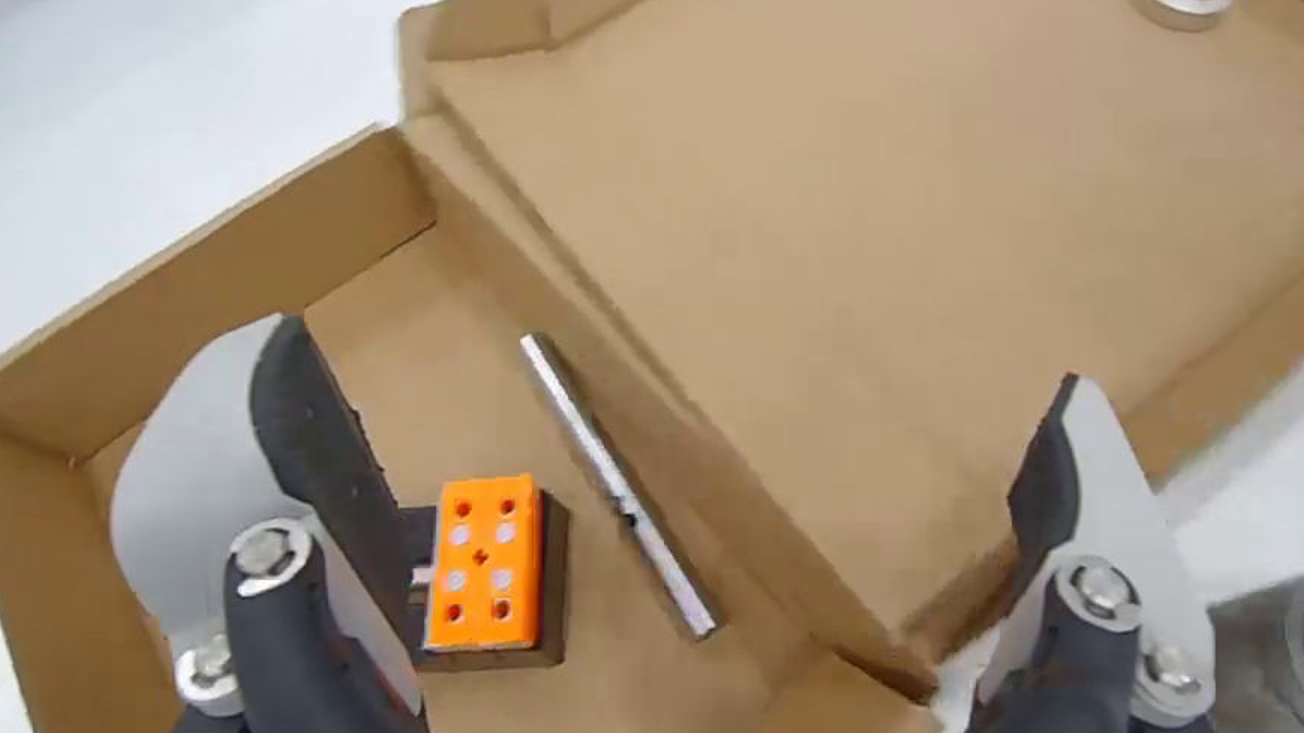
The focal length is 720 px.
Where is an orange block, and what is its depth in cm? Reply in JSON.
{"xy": [489, 600], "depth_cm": 23.3}
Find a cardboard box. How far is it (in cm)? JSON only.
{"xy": [868, 149], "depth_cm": 30.5}
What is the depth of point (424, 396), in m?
0.329
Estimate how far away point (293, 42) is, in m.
1.614
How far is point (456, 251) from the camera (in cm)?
36.8
